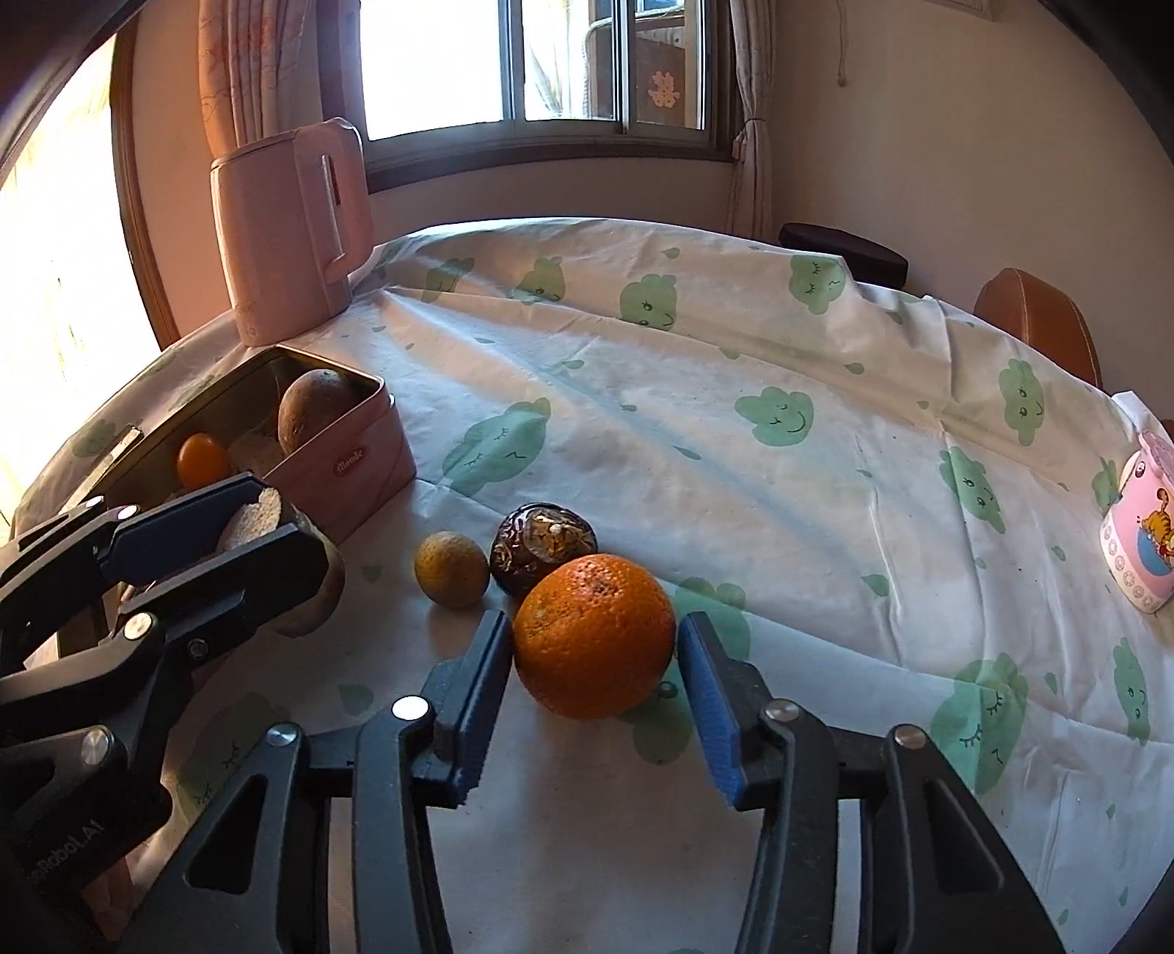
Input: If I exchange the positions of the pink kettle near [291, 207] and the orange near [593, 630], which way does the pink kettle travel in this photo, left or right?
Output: right
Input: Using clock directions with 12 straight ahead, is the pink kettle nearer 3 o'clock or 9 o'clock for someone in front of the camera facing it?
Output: 3 o'clock
